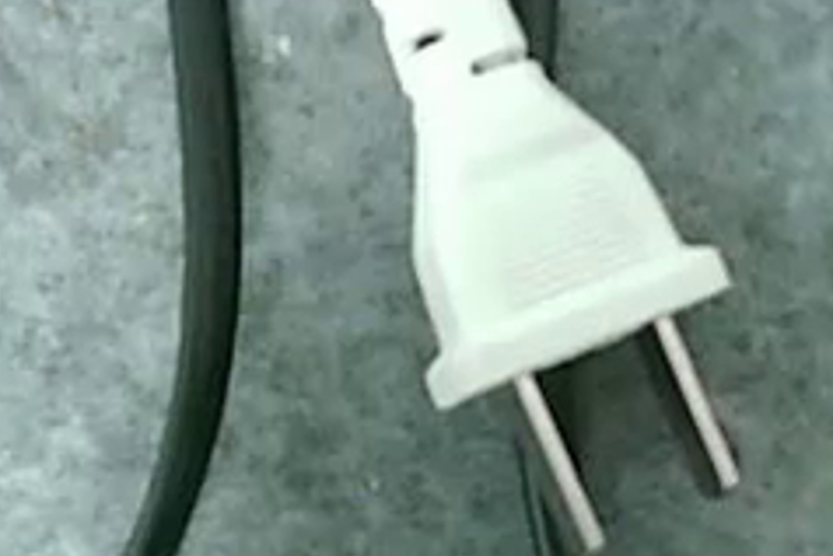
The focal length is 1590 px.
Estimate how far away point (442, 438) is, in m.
0.12
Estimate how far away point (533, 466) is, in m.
0.12
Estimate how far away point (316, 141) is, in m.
0.12
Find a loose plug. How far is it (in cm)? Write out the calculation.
Location: (537, 253)
Edges: (411, 241), (660, 199)
Size in the image = sqrt((660 - 411)^2 + (241 - 199)^2) = 253 px
True size: about 1.7 cm
Distance = focal length * true size / size in the image = 1590 * 1.7 / 253 = 10.7 cm
